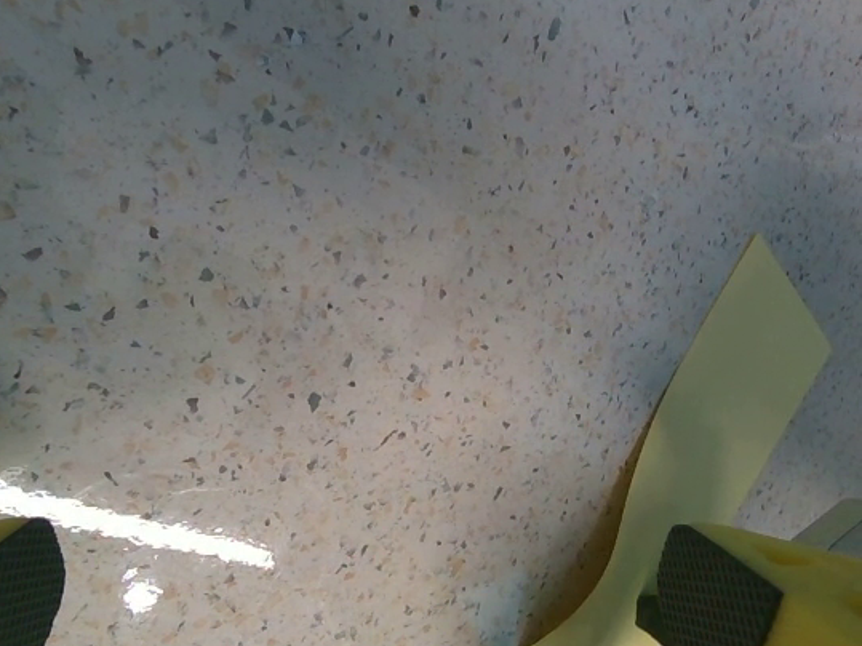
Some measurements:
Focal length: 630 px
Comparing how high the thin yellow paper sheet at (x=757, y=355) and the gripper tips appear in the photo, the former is higher.
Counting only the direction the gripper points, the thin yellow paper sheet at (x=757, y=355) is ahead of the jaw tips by 14.5 cm.
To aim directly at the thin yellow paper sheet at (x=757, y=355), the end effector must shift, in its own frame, down.
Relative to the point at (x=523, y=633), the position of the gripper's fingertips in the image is higher.
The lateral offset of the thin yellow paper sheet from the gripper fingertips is 15.5 cm to the right.
